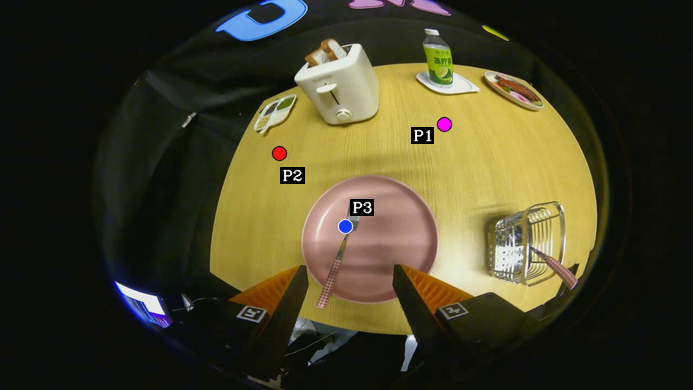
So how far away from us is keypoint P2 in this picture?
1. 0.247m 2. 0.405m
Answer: 2. 0.405m
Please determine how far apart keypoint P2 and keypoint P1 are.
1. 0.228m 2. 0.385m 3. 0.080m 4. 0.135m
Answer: 2. 0.385m
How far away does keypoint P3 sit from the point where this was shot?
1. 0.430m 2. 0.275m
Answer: 2. 0.275m
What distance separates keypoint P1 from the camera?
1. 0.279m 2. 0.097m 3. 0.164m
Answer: 1. 0.279m
